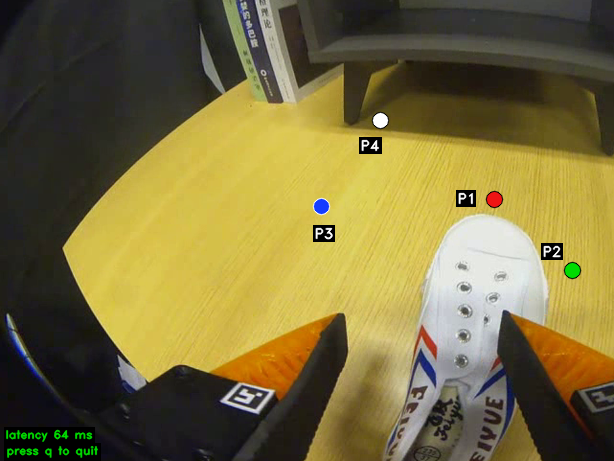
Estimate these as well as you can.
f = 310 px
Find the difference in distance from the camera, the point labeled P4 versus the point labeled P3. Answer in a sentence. Subtracting the depth of the point labeled P3 from that of the point labeled P4 gives 2 in.
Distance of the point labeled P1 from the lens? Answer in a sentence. From the lens, the point labeled P1 is about 9 in away.
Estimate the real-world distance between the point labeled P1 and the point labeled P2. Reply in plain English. Straight-line distance, the point labeled P1 to the point labeled P2: 4 in.
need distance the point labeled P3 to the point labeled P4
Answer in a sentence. The actual distance between the point labeled P3 and the point labeled P4 is close to 6 in.
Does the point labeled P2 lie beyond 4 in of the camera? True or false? true
